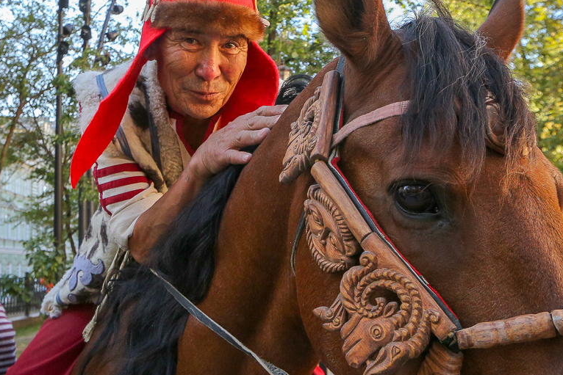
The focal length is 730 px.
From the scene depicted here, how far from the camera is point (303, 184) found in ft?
5.33

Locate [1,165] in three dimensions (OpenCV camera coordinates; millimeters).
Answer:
(-8394, -662, 21650)

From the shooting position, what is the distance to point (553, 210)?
1413mm

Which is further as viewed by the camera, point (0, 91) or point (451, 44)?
point (0, 91)

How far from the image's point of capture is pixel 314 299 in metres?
1.57

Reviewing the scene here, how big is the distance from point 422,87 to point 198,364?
1001 mm

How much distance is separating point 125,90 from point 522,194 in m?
1.47

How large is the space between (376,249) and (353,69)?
456 mm

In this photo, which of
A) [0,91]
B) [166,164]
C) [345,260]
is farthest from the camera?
[0,91]

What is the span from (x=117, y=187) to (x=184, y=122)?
1.29ft

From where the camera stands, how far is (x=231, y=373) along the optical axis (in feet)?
6.47

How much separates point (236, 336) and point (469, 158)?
842 mm

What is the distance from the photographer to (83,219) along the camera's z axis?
12.3 metres

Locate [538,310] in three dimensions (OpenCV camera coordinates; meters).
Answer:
(0.43, 0.21, 1.28)

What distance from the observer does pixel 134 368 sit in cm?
213

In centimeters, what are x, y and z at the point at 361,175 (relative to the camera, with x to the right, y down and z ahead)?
(16, -3, 151)

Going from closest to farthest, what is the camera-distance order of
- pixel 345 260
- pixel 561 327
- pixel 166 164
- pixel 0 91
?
pixel 561 327
pixel 345 260
pixel 166 164
pixel 0 91

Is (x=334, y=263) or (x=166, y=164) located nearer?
(x=334, y=263)

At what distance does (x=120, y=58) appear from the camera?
1560 cm

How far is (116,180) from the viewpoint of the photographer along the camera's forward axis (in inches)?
97.2

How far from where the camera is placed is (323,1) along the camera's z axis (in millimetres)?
1623

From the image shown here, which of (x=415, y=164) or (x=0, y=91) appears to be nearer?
(x=415, y=164)

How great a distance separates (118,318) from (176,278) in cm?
43
